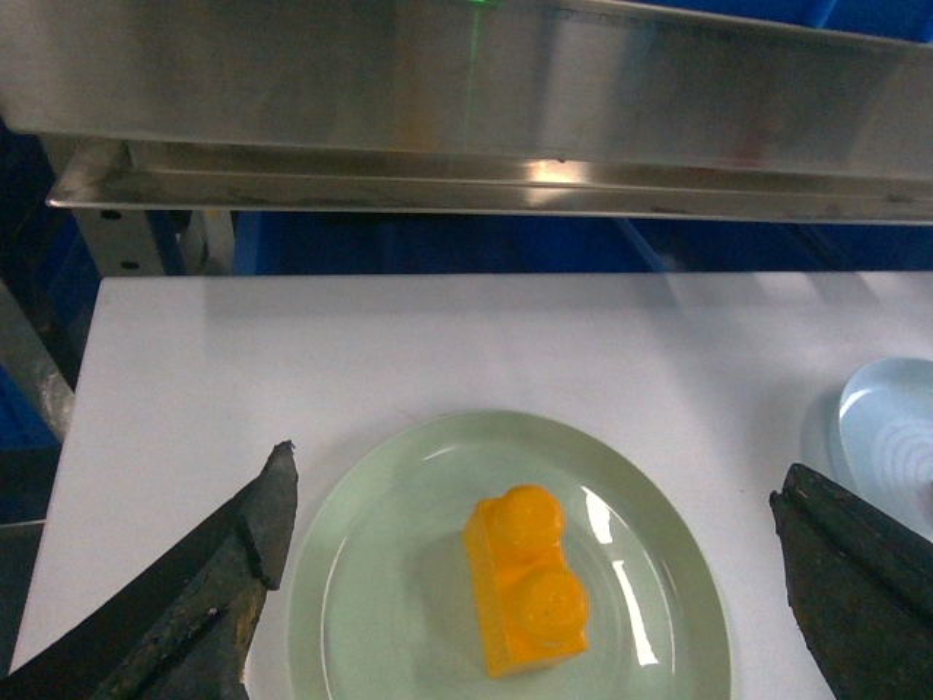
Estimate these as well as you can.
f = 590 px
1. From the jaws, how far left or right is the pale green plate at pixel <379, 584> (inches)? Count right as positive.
-2.0
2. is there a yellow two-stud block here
Yes.
